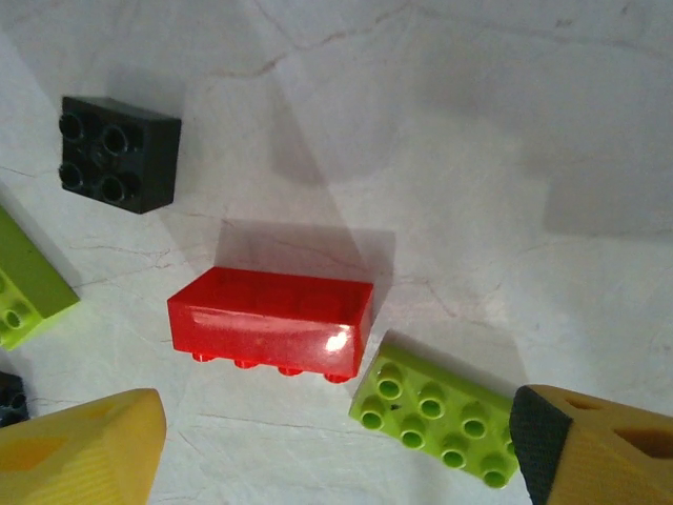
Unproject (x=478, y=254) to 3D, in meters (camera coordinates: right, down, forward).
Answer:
(0.049, 0.000, 0.136)

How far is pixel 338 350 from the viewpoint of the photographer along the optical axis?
0.125m

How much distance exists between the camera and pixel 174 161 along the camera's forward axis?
14.9 cm

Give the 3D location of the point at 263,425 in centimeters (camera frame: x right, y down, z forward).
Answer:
(-3.0, 7.6, 18.2)

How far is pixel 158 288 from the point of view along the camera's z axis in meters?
0.171

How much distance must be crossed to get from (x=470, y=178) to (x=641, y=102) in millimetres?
49

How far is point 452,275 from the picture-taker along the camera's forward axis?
0.141 metres

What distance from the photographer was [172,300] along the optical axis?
13.5cm

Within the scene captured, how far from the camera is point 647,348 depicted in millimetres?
133

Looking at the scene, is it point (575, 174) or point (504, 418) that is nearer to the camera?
point (575, 174)

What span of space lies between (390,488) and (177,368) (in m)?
0.107

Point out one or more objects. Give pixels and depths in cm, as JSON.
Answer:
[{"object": "black brick", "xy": [118, 153], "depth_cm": 13.0}, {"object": "red brick", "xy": [271, 321], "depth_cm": 12.7}, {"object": "lime brick", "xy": [437, 410], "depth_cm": 14.4}]

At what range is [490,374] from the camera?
0.489ft

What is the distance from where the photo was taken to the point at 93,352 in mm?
192

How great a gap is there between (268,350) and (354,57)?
0.095 metres

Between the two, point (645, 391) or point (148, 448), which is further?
point (645, 391)

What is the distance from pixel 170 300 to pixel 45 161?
0.283 ft

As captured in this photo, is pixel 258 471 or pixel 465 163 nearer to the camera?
pixel 465 163
